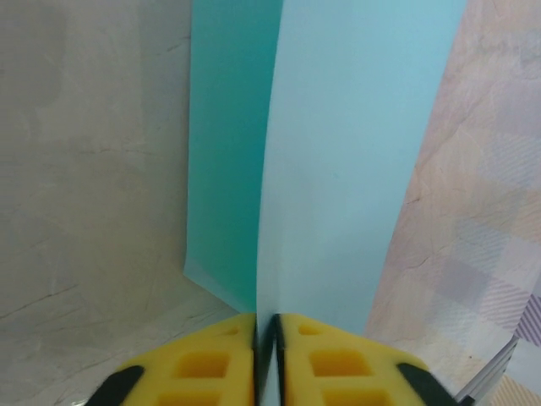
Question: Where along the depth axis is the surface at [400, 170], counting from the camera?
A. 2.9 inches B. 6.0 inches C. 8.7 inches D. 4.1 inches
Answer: B

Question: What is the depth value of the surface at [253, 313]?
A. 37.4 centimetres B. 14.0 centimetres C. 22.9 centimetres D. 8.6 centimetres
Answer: D

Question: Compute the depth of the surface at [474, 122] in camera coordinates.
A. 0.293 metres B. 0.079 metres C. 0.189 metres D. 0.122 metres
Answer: C

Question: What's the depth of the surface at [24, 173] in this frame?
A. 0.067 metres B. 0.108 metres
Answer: A

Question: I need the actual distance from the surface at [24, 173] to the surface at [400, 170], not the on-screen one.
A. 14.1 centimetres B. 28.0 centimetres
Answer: A

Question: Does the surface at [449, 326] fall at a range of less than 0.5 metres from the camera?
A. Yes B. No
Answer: A

